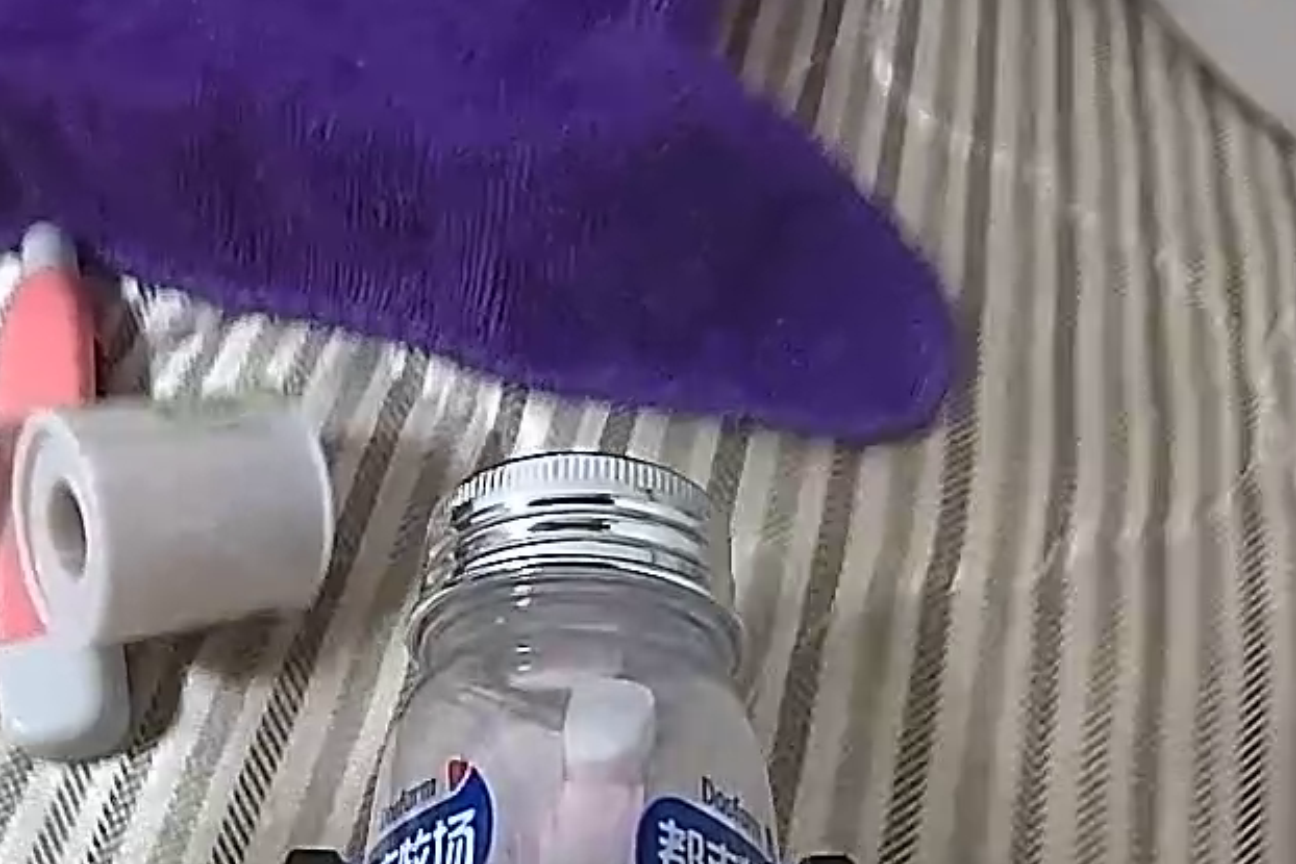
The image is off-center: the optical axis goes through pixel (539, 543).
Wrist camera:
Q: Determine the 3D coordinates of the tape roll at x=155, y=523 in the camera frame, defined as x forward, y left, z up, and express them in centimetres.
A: 14.0, 4.7, 0.5
